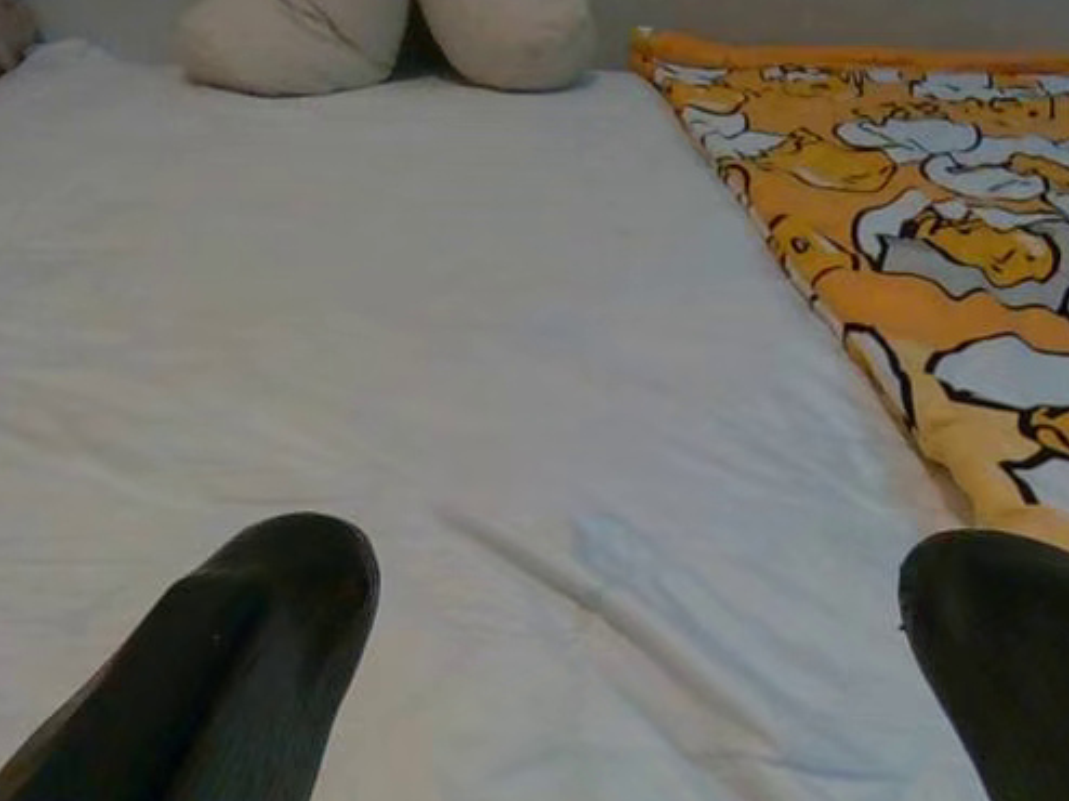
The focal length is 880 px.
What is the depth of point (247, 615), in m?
0.07
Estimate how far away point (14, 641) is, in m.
0.31
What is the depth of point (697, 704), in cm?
30.3
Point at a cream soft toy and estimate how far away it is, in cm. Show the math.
Position in the image: (304, 24)
Edge pixels: (180, 24), (591, 24)
Span in pixels = 591 - 180 = 411 px
Real span ≈ 43.1 cm
Distance from the camera = focal length · real span / span in pixels = 880 · 43.1 / 411 = 92.3 cm
